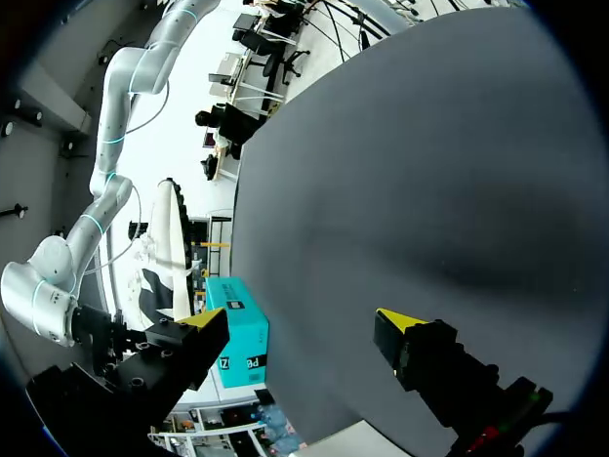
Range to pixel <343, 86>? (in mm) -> 352 mm
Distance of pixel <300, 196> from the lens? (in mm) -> 466 mm
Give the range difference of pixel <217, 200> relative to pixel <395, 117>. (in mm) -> 2777 mm
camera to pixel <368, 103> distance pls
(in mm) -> 294 mm
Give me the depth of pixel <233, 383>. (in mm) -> 525 mm
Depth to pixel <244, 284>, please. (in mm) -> 812 mm
